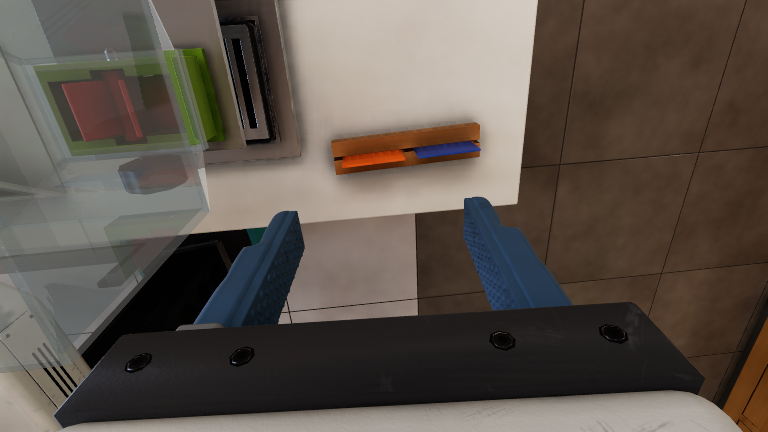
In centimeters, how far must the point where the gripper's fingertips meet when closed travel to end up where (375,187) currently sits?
31.0

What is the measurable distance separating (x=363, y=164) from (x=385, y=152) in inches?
1.77

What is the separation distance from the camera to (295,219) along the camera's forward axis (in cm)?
15.6

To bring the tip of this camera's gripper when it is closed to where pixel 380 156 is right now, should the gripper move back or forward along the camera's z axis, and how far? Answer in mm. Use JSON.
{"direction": "forward", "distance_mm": 254}

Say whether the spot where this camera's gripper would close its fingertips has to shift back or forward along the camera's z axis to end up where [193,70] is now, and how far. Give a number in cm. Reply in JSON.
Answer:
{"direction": "forward", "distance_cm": 9.2}

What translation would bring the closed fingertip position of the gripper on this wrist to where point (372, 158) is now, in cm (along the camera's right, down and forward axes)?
(-1.2, -7.0, 25.0)

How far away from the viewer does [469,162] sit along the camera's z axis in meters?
0.468

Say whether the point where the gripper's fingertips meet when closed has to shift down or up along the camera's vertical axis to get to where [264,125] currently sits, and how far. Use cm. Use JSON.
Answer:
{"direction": "up", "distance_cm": 10.2}

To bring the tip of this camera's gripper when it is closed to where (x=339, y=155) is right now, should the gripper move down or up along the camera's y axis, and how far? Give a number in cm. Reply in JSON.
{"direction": "up", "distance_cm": 7.6}

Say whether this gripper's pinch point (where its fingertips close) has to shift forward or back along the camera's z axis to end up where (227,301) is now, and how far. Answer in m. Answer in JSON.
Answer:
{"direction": "back", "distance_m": 0.059}

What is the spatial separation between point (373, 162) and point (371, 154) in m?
0.034

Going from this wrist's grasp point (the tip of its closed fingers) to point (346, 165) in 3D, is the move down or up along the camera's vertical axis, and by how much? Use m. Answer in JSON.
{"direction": "up", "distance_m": 0.060}

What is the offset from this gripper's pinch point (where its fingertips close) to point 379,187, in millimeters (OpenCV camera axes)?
(-5, -41, 308)

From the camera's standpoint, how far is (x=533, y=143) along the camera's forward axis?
1301 mm

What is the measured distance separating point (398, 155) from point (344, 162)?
0.206ft

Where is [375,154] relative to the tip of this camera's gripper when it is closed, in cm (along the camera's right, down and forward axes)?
(-0.9, -7.7, 26.4)

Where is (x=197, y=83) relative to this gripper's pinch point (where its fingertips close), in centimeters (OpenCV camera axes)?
(-13.5, -10.0, 9.7)

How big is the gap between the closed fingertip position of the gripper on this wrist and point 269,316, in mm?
67

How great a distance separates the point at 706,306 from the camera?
1708mm

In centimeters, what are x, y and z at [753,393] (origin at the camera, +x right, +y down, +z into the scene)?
(186.0, 89.3, 180.5)
